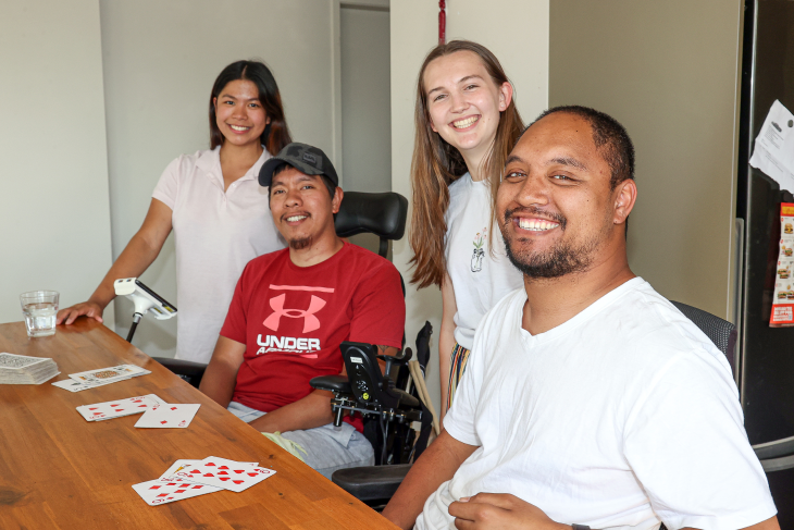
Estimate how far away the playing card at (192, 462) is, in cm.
123.0
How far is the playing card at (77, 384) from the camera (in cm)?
173.7
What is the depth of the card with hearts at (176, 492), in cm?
113.0
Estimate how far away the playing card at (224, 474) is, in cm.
119.1
